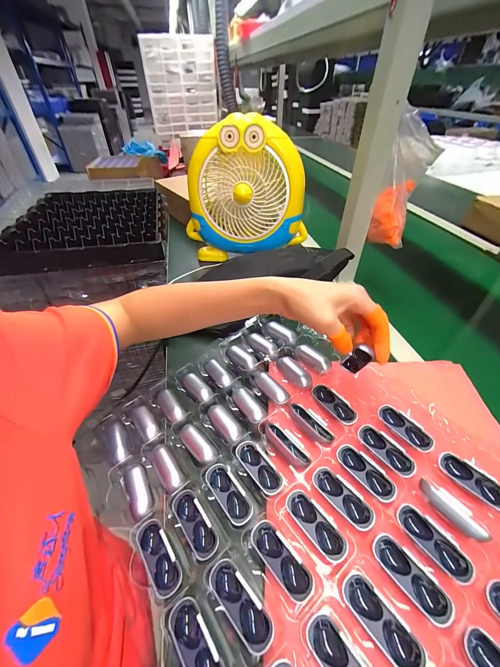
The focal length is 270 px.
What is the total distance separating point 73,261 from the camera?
20.95 inches

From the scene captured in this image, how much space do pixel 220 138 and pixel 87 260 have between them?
0.338 m

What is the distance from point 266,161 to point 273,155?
0.076ft

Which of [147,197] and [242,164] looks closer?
[242,164]

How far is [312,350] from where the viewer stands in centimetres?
39.1

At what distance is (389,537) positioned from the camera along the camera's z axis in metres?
0.233

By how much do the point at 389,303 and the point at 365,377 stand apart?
0.570 meters

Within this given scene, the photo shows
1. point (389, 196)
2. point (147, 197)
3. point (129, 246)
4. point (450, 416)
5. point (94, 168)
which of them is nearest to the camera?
point (450, 416)

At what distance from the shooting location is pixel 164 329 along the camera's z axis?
0.358 meters

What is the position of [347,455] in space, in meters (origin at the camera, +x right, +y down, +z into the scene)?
(0.102, 0.127, 0.287)

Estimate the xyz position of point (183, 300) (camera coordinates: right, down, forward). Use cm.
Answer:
(-8.1, -4.0, 33.7)

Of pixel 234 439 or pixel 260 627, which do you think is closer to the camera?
pixel 260 627

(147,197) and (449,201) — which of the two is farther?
(449,201)

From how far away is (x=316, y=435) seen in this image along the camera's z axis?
299 mm

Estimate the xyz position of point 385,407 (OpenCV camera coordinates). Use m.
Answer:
(0.159, 0.087, 0.323)

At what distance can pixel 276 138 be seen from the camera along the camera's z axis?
1.649ft

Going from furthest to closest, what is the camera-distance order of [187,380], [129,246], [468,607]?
[129,246]
[187,380]
[468,607]

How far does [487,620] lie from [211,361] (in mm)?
344

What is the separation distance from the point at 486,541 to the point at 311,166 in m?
1.450

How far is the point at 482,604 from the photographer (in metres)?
0.205

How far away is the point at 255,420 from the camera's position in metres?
0.320

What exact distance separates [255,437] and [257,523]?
8.1 cm

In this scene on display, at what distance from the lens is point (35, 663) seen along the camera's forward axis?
0.505 feet
